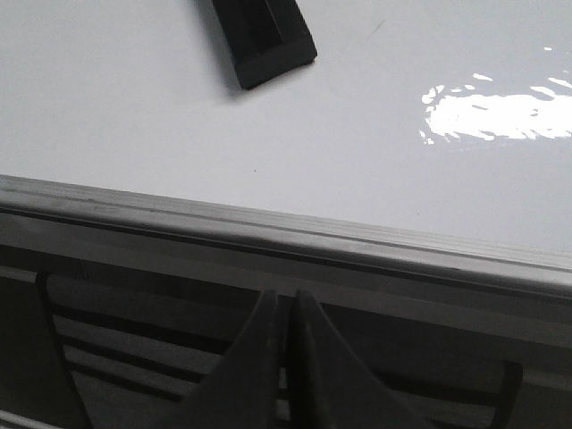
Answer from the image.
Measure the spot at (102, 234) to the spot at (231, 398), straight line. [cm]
approx 25.7 cm
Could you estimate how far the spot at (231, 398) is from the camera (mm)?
67 mm from the camera.
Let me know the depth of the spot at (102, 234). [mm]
About 297 mm from the camera.
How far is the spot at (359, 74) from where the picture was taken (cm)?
Its depth is about 28.0 cm.
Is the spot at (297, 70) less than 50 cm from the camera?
Yes.
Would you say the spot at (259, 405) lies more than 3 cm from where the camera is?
Yes.
